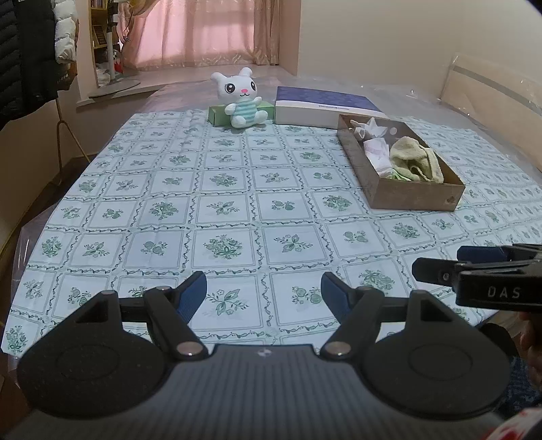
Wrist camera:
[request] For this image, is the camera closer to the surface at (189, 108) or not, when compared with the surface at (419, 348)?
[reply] No.
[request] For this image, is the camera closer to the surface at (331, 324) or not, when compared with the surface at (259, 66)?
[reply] Yes.
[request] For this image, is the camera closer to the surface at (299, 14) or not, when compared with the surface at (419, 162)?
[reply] No.
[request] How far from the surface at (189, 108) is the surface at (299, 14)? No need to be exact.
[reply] About 40 inches.
